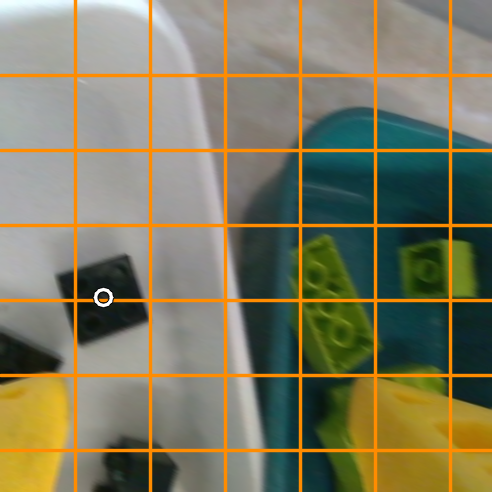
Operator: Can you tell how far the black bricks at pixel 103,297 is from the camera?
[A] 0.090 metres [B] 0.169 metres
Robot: [B]
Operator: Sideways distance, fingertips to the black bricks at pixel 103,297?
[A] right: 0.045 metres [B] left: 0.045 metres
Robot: [B]
